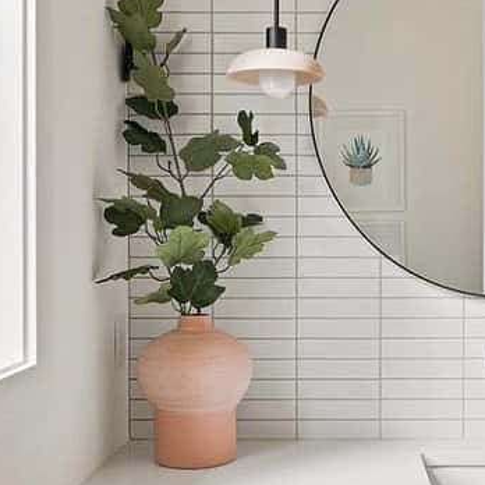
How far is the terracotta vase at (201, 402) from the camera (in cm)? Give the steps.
Edge pixels: (194, 315), (193, 470)
Real size ≈ 30.8 cm
Size in pixels = sqrt((194 - 193)^2 + (470 - 315)^2) = 155 px
Focal length ≈ 1190 px
Depth = focal length * real size / size in pixels = 1190 * 30.8 / 155 = 236.5 cm
